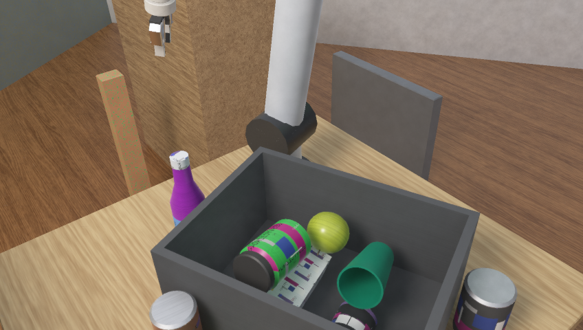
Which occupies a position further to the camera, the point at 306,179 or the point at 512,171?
the point at 512,171

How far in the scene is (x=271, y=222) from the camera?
998 millimetres

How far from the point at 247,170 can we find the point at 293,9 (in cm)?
28.3

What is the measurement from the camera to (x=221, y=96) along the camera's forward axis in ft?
6.193

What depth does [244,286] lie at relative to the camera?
656 millimetres

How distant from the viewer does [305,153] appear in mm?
1195

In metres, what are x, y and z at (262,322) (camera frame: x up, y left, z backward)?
(-0.212, 0.038, -0.665)

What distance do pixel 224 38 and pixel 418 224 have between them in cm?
119.7

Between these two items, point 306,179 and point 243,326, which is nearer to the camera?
point 243,326

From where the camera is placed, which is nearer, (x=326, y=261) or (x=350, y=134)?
(x=326, y=261)

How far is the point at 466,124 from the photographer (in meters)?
2.715

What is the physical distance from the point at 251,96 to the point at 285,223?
1.273m

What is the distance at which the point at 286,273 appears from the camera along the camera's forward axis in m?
0.725

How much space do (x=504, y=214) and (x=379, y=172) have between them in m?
1.246

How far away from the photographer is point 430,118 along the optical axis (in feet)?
6.807

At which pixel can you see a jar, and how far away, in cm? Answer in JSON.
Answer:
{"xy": [272, 255], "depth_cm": 70.5}

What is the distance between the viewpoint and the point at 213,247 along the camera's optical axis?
84.4 cm

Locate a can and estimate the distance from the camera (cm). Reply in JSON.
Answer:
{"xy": [485, 301], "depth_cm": 70.1}

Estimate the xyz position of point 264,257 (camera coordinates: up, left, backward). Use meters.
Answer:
(-0.131, 0.038, -0.700)

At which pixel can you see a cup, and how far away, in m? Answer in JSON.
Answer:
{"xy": [363, 281], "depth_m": 0.797}
